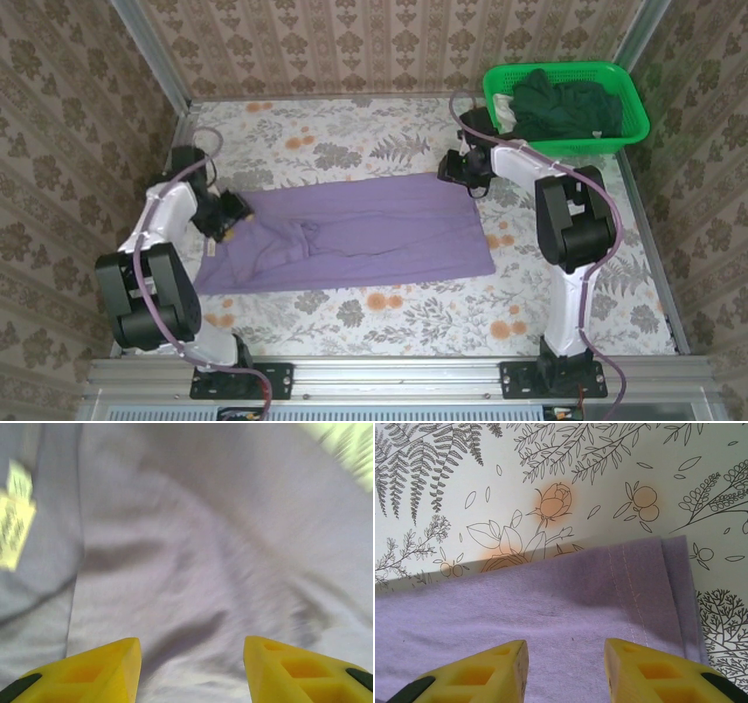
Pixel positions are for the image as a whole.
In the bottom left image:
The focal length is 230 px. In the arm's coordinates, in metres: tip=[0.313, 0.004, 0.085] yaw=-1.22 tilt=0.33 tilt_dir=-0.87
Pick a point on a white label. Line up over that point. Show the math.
White label: at (14, 523)
Spot straight below the gripper: (160, 579)
Gap right in the image ~ -0.078 m
Gap up in the image ~ 0.046 m
Image right, in the arm's axes = (cos(yaw), sin(yaw)) = (cos(-1.22), sin(-1.22)) = (0.344, -0.939)
Image up, in the arm's axes = (-sin(yaw), cos(yaw)) = (0.939, 0.344)
Move = gap right * image right + gap up * image up = -0.078 * (0.344, -0.939) + 0.046 * (0.939, 0.344) = (0.016, 0.089) m
Target = tip + move = (0.313, 0.004) + (0.016, 0.089) = (0.329, 0.093) m
Distance to move = sqrt(0.016**2 + 0.089**2) = 0.090 m
Lined up before the move (within 0.02 m)? 0.090 >= 0.02, so no
